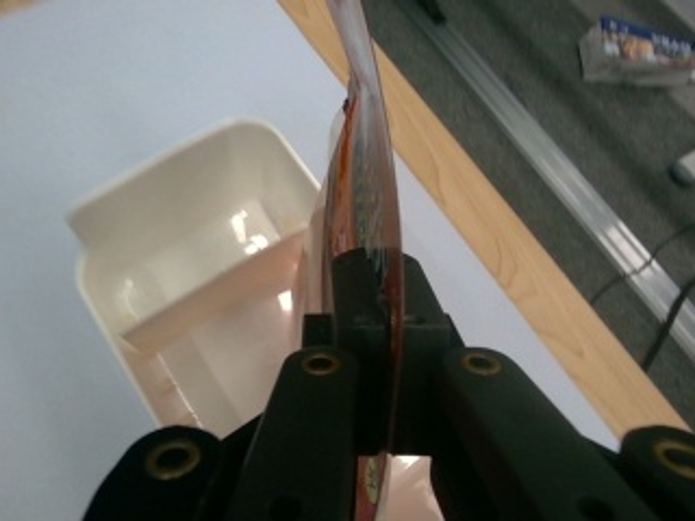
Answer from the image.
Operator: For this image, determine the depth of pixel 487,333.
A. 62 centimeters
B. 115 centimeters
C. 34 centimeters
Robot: C. 34 centimeters
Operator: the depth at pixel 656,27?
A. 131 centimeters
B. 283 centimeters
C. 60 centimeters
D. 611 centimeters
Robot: A. 131 centimeters
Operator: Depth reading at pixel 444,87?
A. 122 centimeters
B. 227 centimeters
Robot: A. 122 centimeters
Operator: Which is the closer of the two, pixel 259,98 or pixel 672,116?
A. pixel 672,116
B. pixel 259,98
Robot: B. pixel 259,98
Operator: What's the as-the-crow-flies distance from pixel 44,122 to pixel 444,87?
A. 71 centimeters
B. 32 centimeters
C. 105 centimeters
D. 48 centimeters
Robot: C. 105 centimeters
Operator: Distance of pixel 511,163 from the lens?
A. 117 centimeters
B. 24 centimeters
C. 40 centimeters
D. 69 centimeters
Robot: A. 117 centimeters
